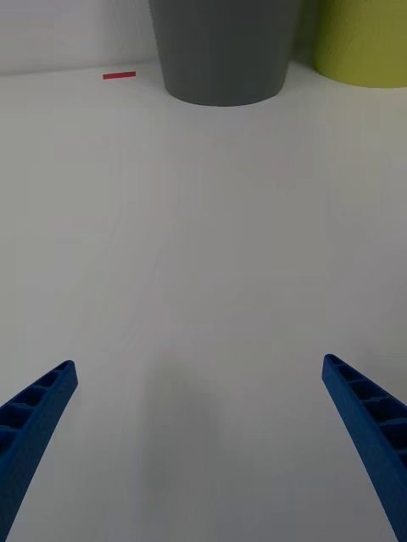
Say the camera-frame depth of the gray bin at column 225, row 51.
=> About 13.4 inches
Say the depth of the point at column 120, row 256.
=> About 9.0 inches
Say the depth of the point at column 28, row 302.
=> About 8.0 inches
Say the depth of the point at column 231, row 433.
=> About 5.9 inches
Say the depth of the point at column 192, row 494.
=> About 5.3 inches
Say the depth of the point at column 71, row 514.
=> About 5.2 inches
